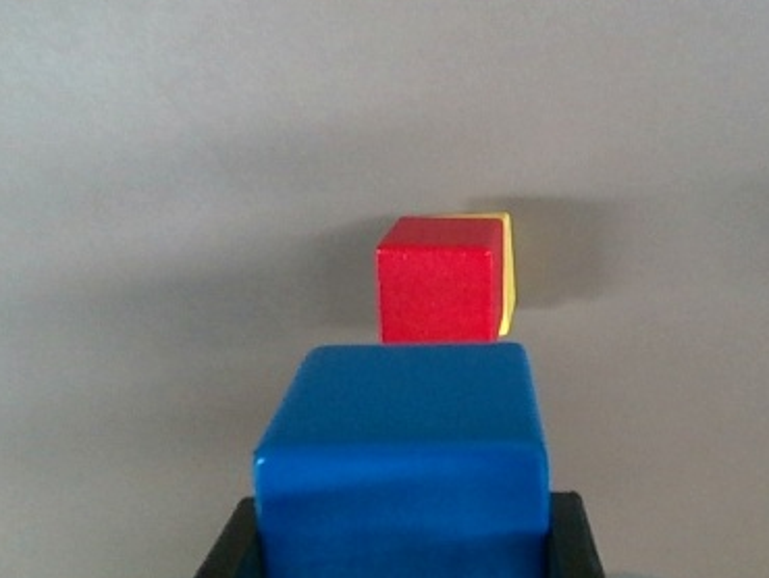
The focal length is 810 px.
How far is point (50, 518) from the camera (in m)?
0.52
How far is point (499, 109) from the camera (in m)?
0.40
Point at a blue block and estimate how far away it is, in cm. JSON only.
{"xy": [400, 462], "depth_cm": 13.2}
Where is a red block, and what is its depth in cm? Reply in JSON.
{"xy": [441, 265], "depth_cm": 32.4}
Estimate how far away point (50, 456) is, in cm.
50.2
